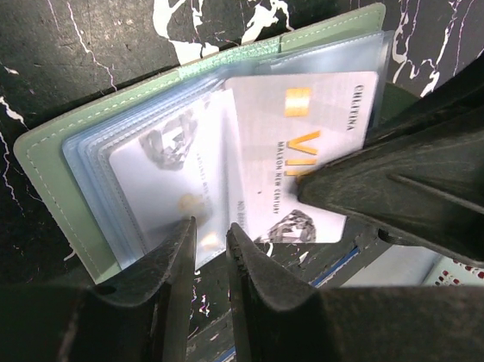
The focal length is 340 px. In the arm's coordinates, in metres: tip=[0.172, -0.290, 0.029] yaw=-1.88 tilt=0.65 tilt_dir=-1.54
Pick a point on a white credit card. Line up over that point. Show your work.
White credit card: at (300, 121)
Spot straight below the gripper: (203, 221)
Offset right in the image ≈ 0.034 m
Offset up in the image ≈ 0.047 m
Image right, in the arm's axes = (cos(yaw), sin(yaw)) = (cos(-1.88), sin(-1.88)) = (-0.304, -0.953)
Image up, in the arm's axes = (-sin(yaw), cos(yaw)) = (0.953, -0.304)
Move = offset right × image right + offset up × image up = 0.034 × (-0.304, -0.953) + 0.047 × (0.953, -0.304) = (0.034, -0.047) m
Target = tip + move = (0.172, -0.290) + (0.034, -0.047) = (0.206, -0.337) m
Length of the move = √(0.034² + (-0.047)²) = 0.058 m
Lined up already (within 0.02 m)? 0.058 ≥ 0.02, so no
